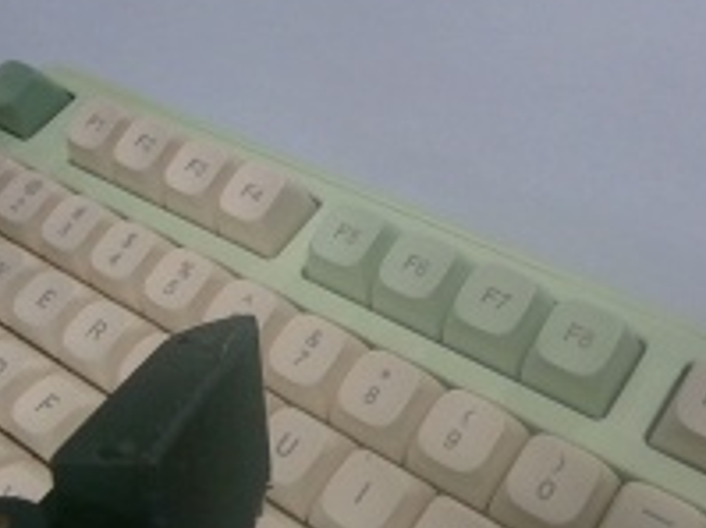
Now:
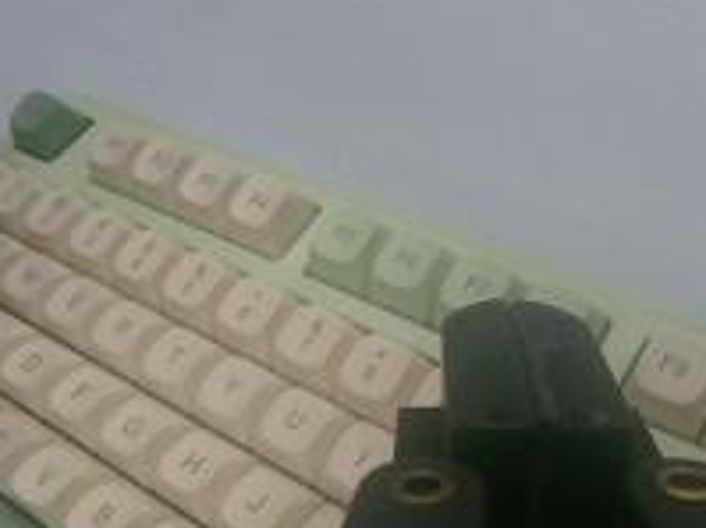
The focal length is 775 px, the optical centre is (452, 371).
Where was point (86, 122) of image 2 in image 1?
[67, 96]
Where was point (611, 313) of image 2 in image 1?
[647, 335]
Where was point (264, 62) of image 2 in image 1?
[265, 34]
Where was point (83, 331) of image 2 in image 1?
[53, 333]
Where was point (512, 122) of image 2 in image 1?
[533, 108]
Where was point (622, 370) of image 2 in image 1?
[657, 405]
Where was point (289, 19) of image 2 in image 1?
out of view
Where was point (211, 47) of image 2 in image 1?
[208, 17]
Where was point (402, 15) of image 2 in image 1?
out of view
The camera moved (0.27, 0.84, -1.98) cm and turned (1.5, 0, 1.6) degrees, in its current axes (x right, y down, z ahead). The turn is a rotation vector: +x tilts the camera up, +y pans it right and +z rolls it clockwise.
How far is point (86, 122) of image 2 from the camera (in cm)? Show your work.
Match in image 1: (67, 96)
Lens distortion: small
With the camera's turn undone = (67, 96) rotated by (-1.5, 0, -1.6) degrees = (63, 129)
Parallax in x = 63 - 86 = -23 px
Pixels from centre = 63 - 452 = -389 px
Depth = (focal length · move right - pixels from centre · move ahead) / parallax = (775 · 0.27 - (-389) · (-1.98)) / (-23) = (209.25 - 770.22) / (-23) = -560.97 / (-23) = 24.4 cm
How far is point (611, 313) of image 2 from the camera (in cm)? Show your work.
Match in image 1: (647, 335)
Lens distortion: small
With the camera's turn undone = (647, 335) rotated by (-1.5, 0, -1.6) degrees = (646, 350)
Parallax in y = 350 - 313 = 37 px
Pixels from centre = 350 - 371 = -21 px
Depth = (focal length · move down - pixels from centre · move ahead) / parallax = (775 · 0.84 - (-21) · (-1.98)) / 37 = (651 - 41.58) / 37 = 609.42 / 37 = 16.5 cm
